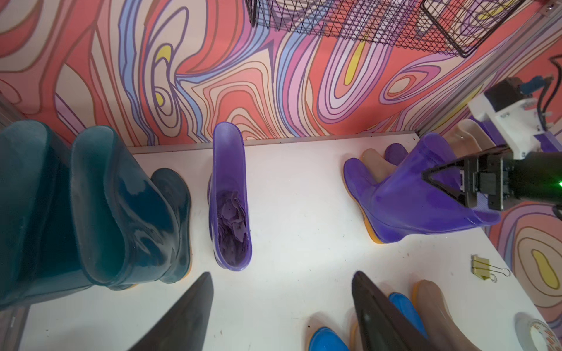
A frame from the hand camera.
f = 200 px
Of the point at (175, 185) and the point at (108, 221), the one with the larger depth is the point at (175, 185).
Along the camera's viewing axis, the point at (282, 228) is 49.2cm out.
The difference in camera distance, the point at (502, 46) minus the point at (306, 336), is 17.6cm.
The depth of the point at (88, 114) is 43.4cm.
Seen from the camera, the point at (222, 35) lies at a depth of 38.3cm.
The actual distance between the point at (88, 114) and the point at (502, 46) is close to 110.0cm.
